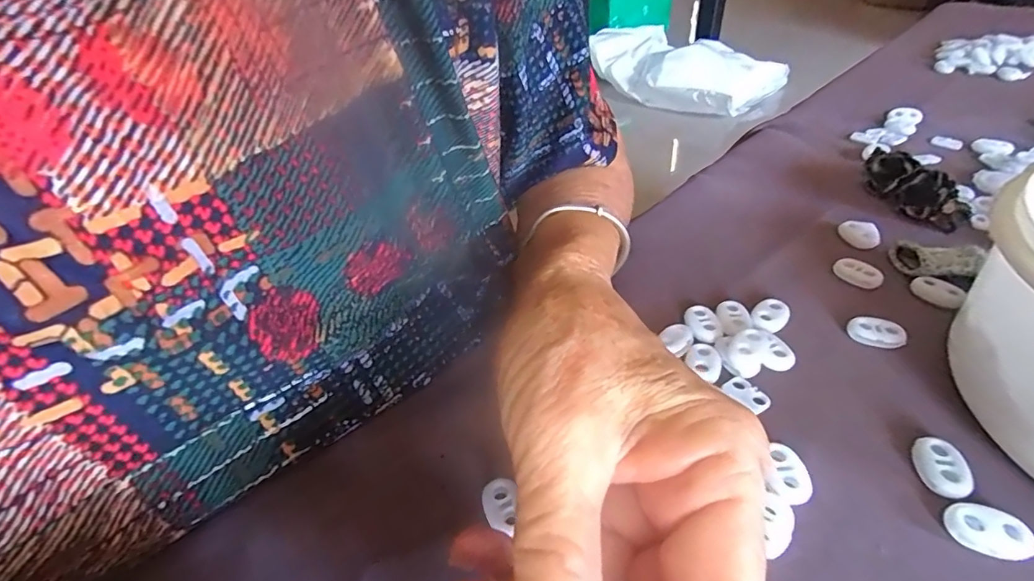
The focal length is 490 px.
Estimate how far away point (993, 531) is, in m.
0.154
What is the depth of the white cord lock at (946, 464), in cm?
17.6
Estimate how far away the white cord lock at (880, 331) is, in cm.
22.6
